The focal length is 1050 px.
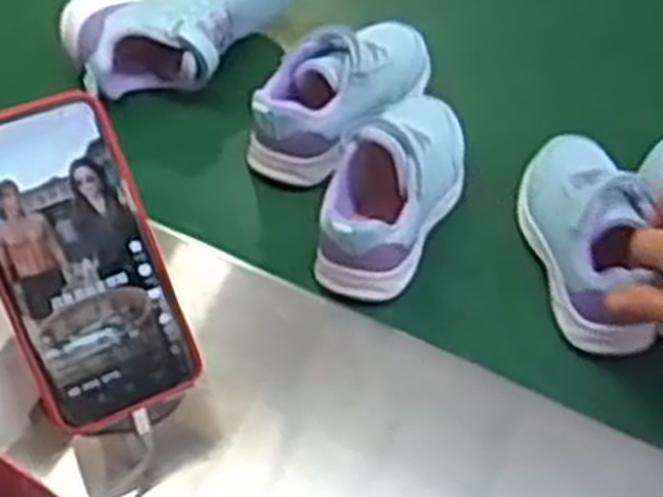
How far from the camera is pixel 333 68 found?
2.424 ft

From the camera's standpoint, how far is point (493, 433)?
0.578 meters

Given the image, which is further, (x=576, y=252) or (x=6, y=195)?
(x=576, y=252)

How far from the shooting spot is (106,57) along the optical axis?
2.550ft

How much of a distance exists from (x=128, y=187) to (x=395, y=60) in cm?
29.1

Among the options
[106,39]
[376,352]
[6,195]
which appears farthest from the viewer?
[106,39]

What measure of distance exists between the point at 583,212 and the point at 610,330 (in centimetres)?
7.6

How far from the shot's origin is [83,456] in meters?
0.576

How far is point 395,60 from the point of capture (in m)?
0.785

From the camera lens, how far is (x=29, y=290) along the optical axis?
54.5 cm

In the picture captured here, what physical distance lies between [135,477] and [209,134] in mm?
301

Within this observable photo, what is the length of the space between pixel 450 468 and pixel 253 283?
17.1 cm

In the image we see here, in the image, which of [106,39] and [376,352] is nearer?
[376,352]

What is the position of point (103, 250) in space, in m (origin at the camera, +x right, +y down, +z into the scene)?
(-0.114, 0.002, 0.557)

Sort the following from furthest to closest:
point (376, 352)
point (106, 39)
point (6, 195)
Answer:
point (106, 39)
point (376, 352)
point (6, 195)

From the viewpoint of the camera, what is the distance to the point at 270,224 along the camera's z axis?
0.733m

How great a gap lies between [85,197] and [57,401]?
0.103 m

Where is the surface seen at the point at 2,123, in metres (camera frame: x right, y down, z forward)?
(-0.158, -0.060, 0.543)

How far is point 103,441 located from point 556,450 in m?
0.243

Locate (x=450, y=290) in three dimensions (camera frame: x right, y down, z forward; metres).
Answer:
(0.079, 0.028, 0.692)

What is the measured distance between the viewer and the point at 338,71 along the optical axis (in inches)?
29.01

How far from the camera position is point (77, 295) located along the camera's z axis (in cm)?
55.2
